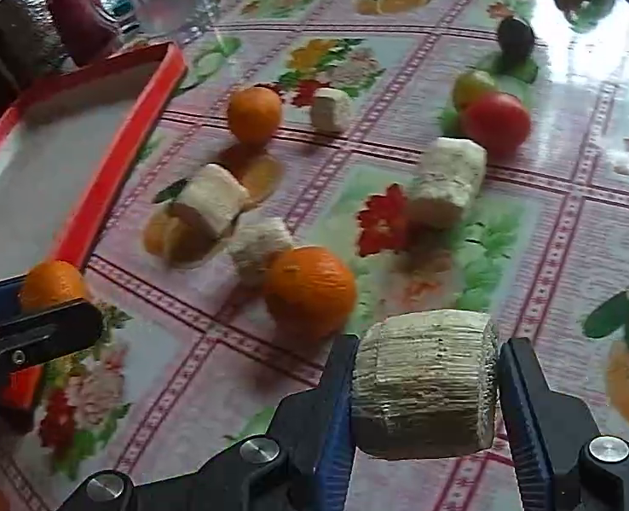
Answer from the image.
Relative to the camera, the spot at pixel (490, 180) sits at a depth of 23 cm.
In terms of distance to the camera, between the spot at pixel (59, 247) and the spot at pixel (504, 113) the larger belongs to the spot at pixel (59, 247).
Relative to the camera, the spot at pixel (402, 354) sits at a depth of 11 cm.
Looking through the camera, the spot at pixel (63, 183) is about 37 cm away.
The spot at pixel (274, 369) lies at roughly 21 cm from the camera.
